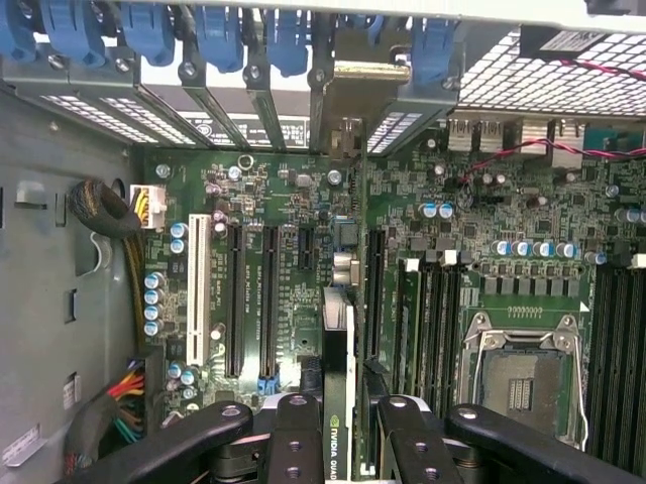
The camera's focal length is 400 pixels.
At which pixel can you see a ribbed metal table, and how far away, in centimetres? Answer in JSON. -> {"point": null, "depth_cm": null}
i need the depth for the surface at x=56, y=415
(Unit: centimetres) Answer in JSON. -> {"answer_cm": 16.7}
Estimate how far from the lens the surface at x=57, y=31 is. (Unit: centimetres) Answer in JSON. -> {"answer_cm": 10.8}
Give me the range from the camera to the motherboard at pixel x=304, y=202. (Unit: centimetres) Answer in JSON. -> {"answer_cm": 23.5}
